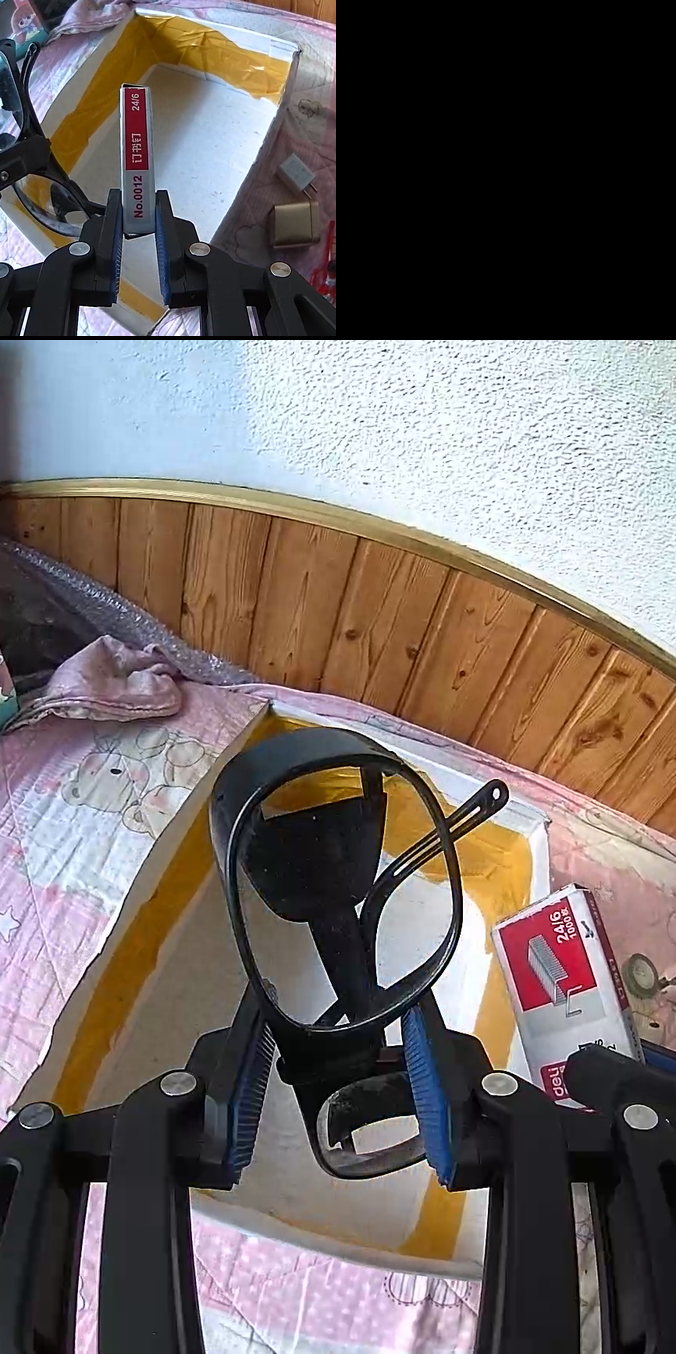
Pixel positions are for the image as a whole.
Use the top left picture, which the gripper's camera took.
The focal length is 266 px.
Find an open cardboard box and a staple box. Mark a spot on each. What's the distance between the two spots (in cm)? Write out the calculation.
Open cardboard box: pixel (225, 123), depth: about 34.7 cm
Staple box: pixel (137, 154), depth: about 11.5 cm
Gap across the image: about 12.3 cm
Depth gap = 34.7 - 11.5 = 23.2 cm
Distance = sqrt(gap across the image^2 + depth gap^2) = sqrt(12.3^2 + 23.2^2) = 26.3 cm
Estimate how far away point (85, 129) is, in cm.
36.7
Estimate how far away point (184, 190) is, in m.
0.322
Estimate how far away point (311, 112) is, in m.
0.311
